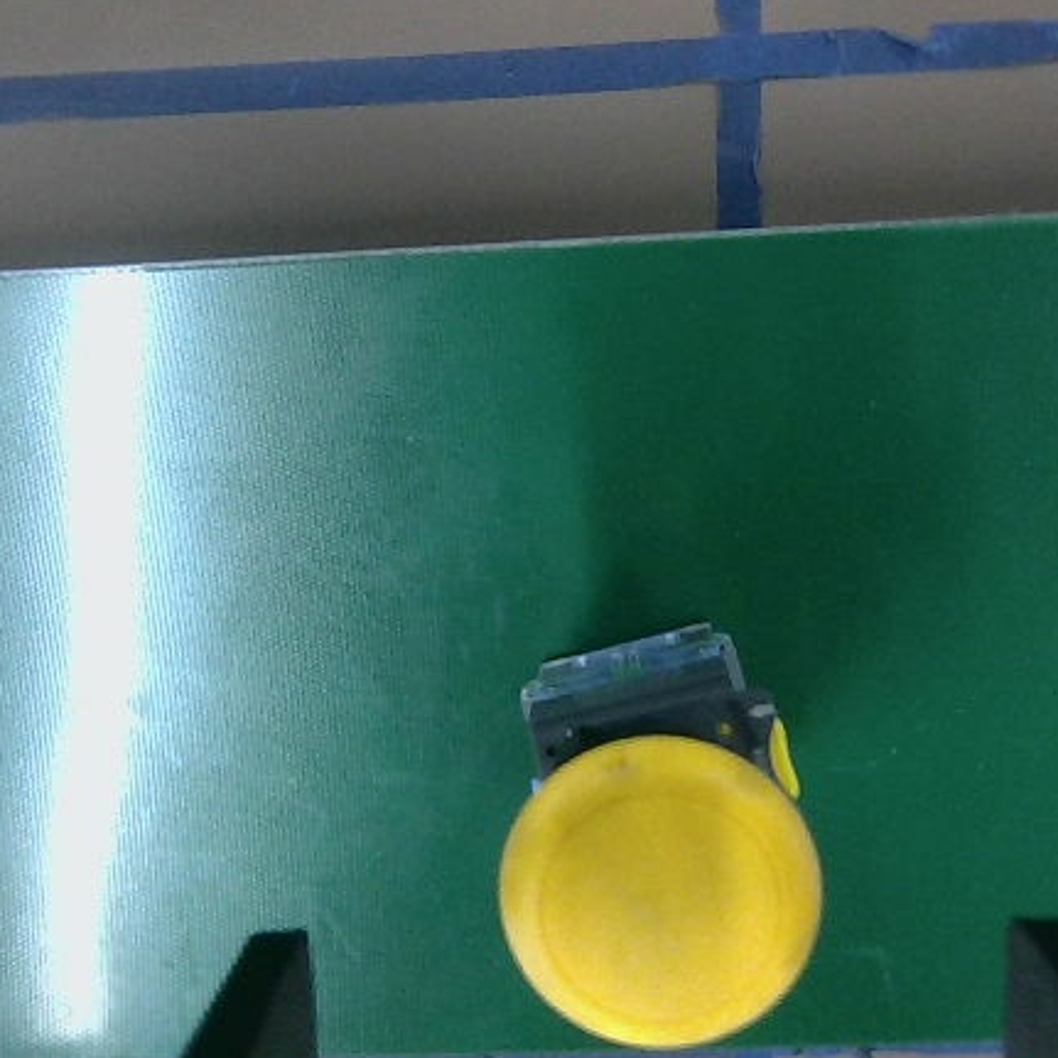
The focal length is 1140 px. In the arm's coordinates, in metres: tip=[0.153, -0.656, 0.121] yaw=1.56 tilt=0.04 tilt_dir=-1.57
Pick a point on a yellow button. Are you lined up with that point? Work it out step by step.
Yellow button: pixel (664, 882)
Going straight down, the gripper lands at: (650, 948)
Gap right in the picture ≈ 0.002 m
Gap up in the picture ≈ 0.014 m
Picture right, in the arm's axes = (cos(yaw), sin(yaw)) = (cos(1.56), sin(1.56)) = (0.011, 1.000)
Picture up, in the arm's axes = (-sin(yaw), cos(yaw)) = (-1.000, 0.011)
Move = gap right × picture right + gap up × picture up = 0.002 × (0.011, 1.000) + 0.014 × (-1.000, 0.011) = (-0.014, 0.002) m
New position = tip + move = (0.153, -0.656) + (-0.014, 0.002) = (0.139, -0.654) m
Distance to move = √((-0.014)² + 0.002²) = 0.014 m
Lined up (within 0.02 m)? 0.014 < 0.02, so yes
